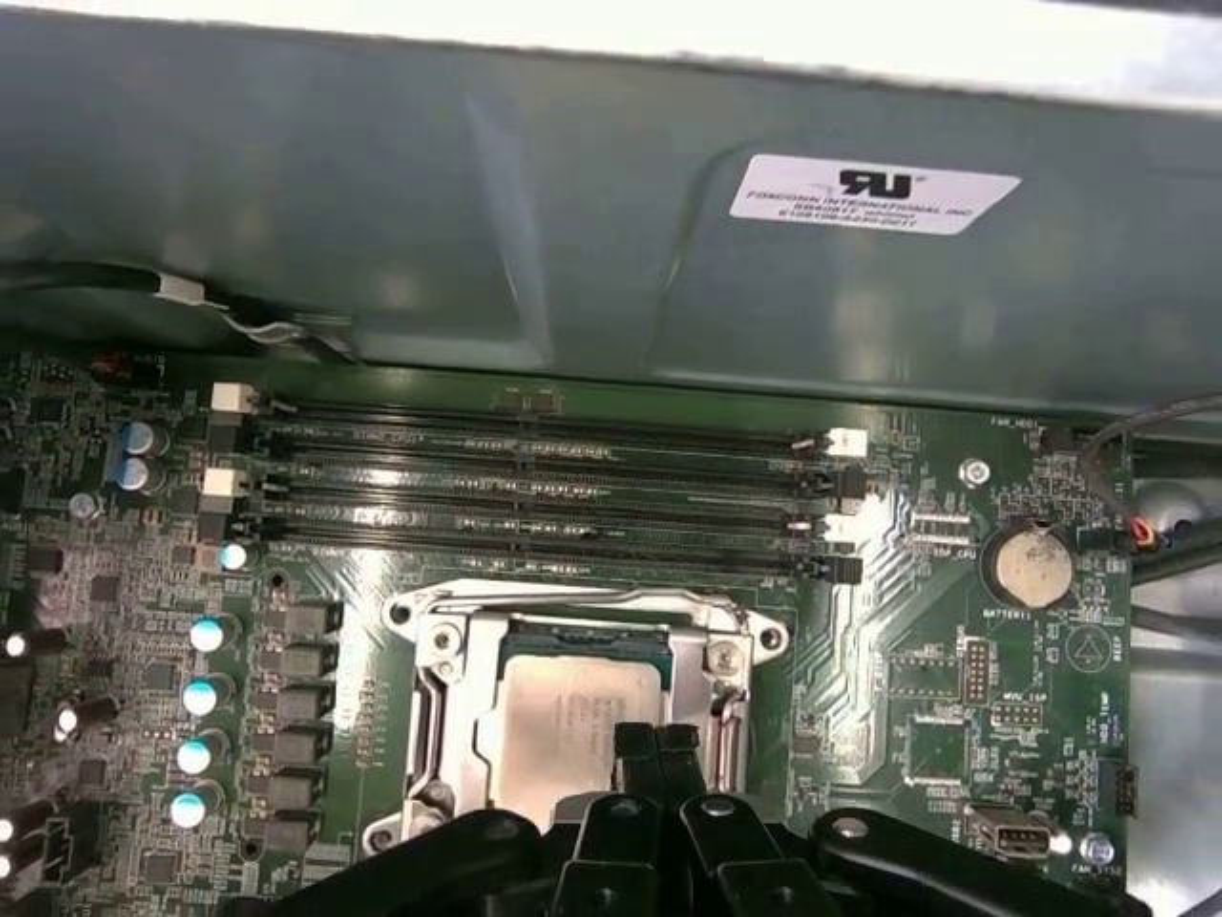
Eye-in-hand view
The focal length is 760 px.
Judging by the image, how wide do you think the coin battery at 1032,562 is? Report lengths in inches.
About 0.9 inches.

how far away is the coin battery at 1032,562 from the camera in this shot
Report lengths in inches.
Depth: 7.6 inches.

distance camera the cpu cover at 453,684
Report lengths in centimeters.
That's 18.5 centimeters.

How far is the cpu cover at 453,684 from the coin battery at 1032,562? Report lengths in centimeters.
Around 14.9 centimeters, point to point.

